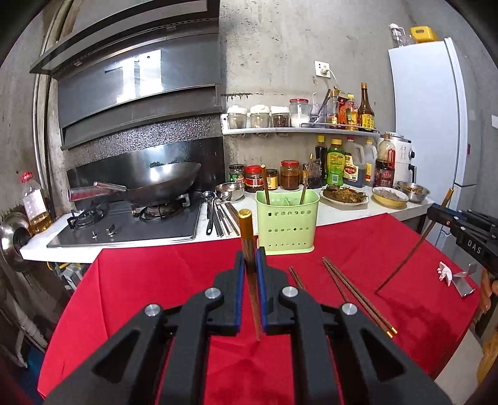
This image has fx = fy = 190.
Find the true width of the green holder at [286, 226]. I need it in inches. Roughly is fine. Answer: about 5 in
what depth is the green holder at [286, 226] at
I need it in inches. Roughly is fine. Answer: about 16 in
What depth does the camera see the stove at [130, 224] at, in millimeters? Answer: about 602 mm
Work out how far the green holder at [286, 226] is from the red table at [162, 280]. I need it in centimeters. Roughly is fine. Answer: about 30 cm
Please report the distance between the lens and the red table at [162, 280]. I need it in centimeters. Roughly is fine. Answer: about 37 cm
